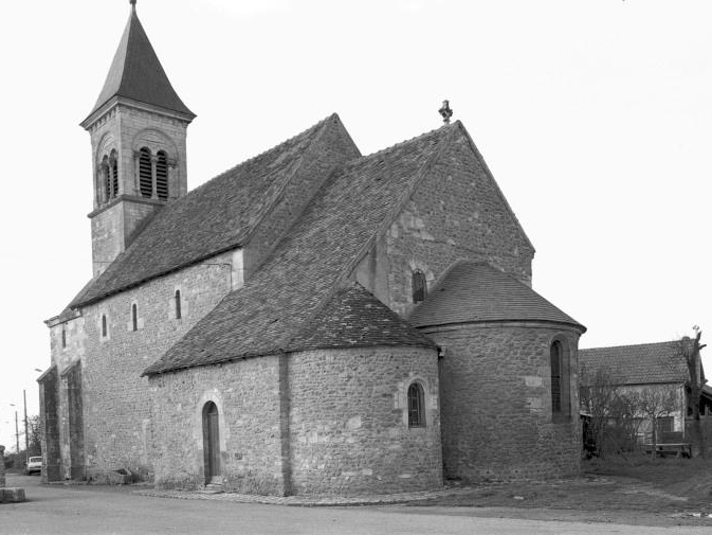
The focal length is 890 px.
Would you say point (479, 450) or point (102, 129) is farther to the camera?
point (102, 129)

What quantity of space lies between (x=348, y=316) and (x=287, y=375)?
2.07 metres

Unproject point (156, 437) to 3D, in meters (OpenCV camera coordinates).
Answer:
(-5.91, 5.01, 26.27)

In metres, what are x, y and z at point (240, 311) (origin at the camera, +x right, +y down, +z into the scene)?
(-3.23, 1.25, 24.94)

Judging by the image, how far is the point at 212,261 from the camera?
28154 mm

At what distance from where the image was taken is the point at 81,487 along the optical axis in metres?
31.3

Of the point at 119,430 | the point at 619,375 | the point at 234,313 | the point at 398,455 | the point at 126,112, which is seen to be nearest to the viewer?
the point at 398,455

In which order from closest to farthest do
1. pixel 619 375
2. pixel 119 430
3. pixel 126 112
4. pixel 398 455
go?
pixel 398 455
pixel 119 430
pixel 126 112
pixel 619 375

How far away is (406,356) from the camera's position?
21.4 meters

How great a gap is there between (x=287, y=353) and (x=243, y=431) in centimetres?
266

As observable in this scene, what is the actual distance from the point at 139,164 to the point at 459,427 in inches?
865

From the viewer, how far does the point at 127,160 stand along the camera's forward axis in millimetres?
38669

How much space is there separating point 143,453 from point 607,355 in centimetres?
2987

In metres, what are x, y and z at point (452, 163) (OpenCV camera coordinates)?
(2.81, -3.03, 26.08)

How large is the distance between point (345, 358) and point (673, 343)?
31255 millimetres

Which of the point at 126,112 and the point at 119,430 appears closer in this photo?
the point at 119,430

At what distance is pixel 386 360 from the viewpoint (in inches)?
830

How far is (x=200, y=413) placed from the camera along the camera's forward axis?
24.1 meters

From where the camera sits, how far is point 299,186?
93.4ft

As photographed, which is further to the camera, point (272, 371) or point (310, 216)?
point (310, 216)

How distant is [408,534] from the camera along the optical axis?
1365 centimetres

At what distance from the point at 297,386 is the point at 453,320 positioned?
4.46 meters

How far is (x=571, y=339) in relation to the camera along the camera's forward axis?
24.1m
